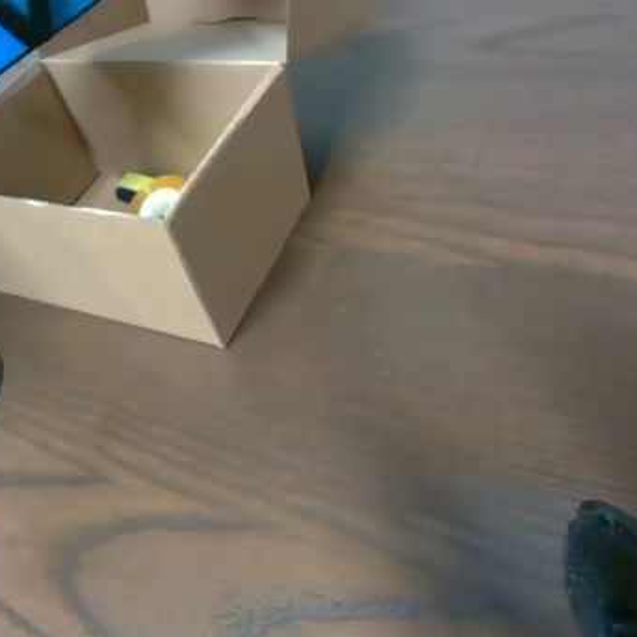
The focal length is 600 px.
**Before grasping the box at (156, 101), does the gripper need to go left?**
Yes

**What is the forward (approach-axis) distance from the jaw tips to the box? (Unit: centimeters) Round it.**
Roughly 36 cm

